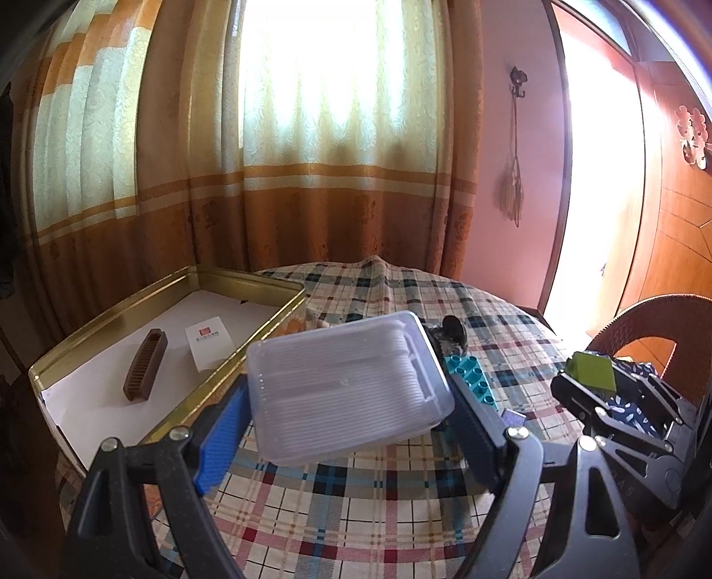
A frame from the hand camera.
The brown comb at pixel <145, 372> sits 19.2 centimetres from the camera.
Looking through the camera, the white card box at pixel <208, 343> is about 22.4 centimetres away.
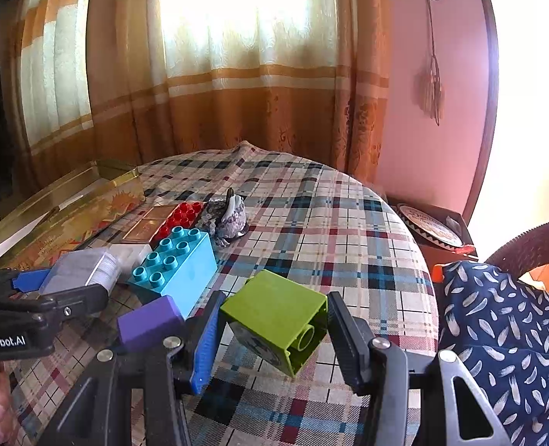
The plate at pixel <430, 228> sits 59.2 centimetres from the camera.
Looking through the camera, the green brick at pixel <276, 317> is about 9.1 centimetres away.
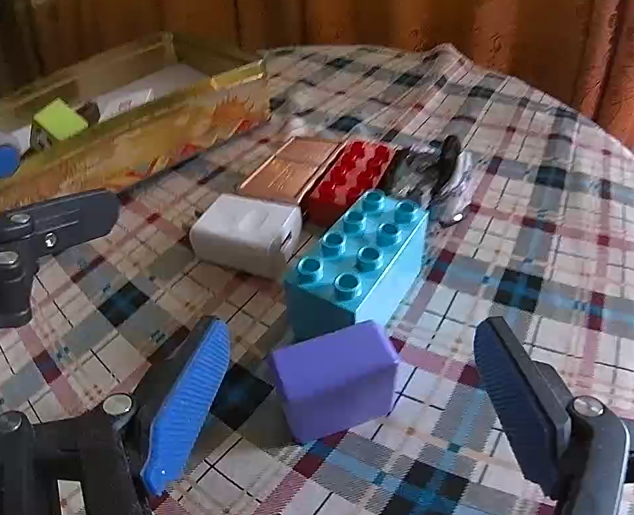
The teal brick at pixel <359, 264> sits 15.0 centimetres from the camera.
Looking through the camera, pixel <169, 230> is about 23.4 centimetres away.
